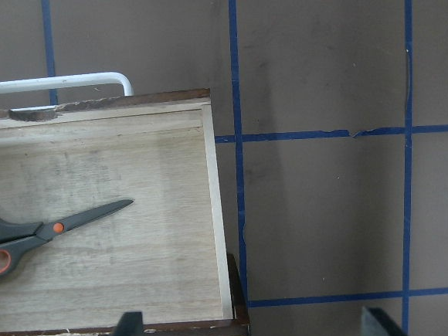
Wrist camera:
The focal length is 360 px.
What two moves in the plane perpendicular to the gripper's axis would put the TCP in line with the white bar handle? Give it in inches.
left by 5.1 inches and up by 5.6 inches

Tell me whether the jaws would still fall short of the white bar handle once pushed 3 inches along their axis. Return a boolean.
true

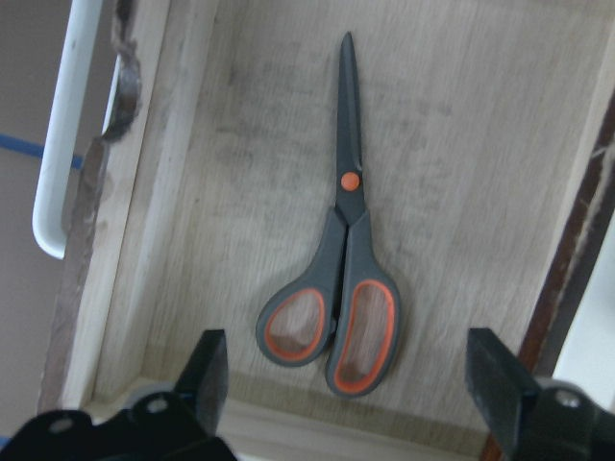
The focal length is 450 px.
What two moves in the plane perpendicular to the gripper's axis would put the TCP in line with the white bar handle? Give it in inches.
left by 4.9 inches and up by 4.3 inches

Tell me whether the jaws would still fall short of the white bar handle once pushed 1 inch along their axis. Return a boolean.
true

